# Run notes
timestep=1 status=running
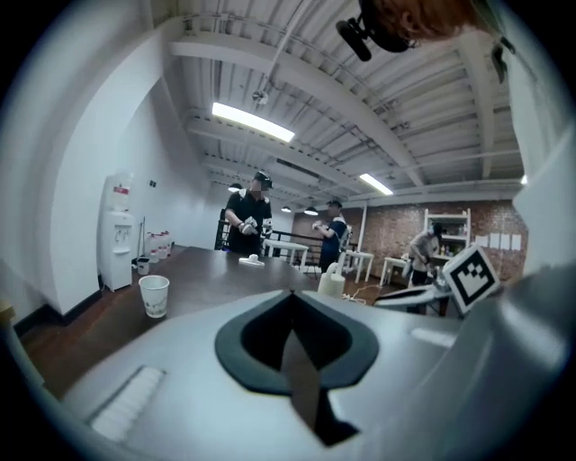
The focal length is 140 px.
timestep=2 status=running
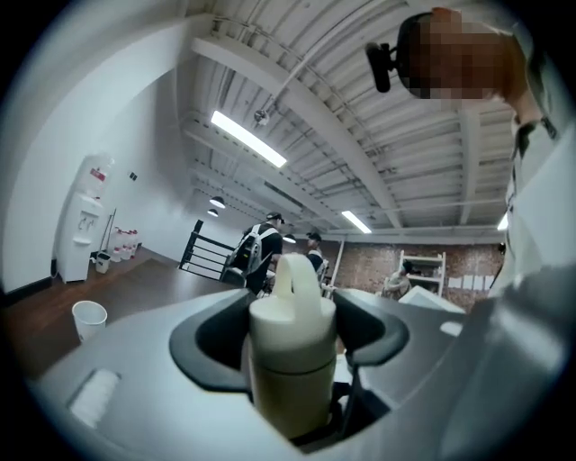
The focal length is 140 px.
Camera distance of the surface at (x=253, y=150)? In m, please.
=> 2.49 m.
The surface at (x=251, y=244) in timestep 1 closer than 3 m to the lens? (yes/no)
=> Yes.
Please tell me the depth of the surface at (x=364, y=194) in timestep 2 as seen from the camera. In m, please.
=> Looks like 2.75 m.
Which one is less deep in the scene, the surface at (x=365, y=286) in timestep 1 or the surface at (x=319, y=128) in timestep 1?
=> The surface at (x=319, y=128) in timestep 1 is the nearer one.
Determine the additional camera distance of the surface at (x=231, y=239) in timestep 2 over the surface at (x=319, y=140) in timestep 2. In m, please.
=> Just about 3.66 m.
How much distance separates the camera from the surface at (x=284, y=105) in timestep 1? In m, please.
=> It's about 1.65 m away.
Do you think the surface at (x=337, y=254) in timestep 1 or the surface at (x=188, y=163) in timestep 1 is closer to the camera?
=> It looks like the surface at (x=337, y=254) in timestep 1 is nearer.
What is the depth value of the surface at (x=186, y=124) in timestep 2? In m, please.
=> Roughly 1.80 m.
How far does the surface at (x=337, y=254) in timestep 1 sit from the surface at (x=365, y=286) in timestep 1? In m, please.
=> I get 1.55 m.
